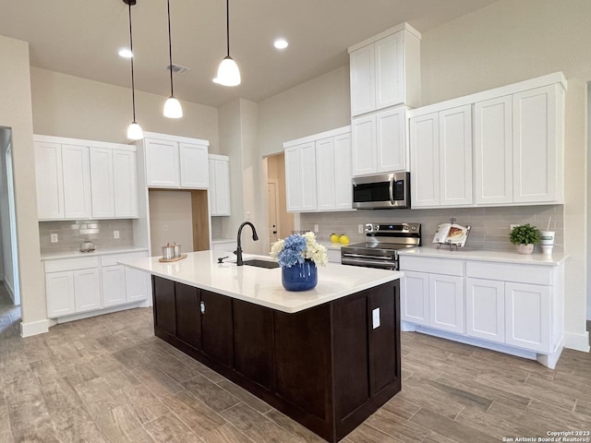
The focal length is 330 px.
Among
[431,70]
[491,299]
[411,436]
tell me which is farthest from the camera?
[431,70]

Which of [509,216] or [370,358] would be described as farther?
[509,216]

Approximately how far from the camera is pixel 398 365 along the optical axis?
2.43m

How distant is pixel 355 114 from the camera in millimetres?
4129

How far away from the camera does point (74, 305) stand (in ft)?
14.0

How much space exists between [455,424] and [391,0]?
3663 mm

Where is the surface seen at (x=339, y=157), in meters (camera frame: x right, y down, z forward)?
(0.59, -0.86, 4.40)

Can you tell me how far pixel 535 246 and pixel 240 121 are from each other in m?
4.77

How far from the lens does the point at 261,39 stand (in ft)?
13.0

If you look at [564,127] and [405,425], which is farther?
[564,127]

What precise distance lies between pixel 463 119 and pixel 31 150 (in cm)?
481

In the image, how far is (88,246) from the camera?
4555 millimetres

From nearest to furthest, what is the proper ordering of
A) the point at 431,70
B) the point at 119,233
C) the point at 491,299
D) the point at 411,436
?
1. the point at 411,436
2. the point at 491,299
3. the point at 431,70
4. the point at 119,233

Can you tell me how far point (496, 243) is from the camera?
134 inches

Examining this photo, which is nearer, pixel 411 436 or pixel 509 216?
pixel 411 436

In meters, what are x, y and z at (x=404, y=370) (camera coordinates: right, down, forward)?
(0.92, 1.26, 2.77)

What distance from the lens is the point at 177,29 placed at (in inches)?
145

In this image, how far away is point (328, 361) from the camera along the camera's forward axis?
1.91 meters

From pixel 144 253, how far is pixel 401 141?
3862 mm

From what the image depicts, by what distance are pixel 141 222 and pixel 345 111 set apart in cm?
347

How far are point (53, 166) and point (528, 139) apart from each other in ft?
17.6

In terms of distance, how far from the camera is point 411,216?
13.3ft

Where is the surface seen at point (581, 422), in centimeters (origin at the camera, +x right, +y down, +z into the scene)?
(177, 124, 204)
